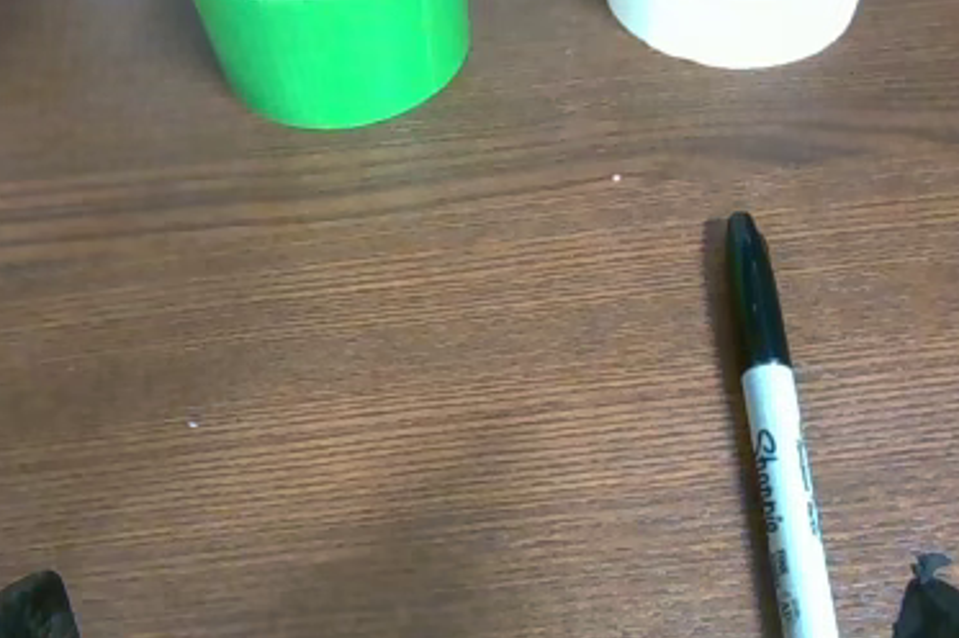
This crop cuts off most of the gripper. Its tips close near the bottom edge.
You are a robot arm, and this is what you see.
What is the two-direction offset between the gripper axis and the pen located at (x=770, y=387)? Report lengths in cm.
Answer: The gripper should go 6.9cm right and 3.1cm down.
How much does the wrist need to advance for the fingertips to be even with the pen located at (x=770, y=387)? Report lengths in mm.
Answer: Roughly 107mm ahead of the tips.
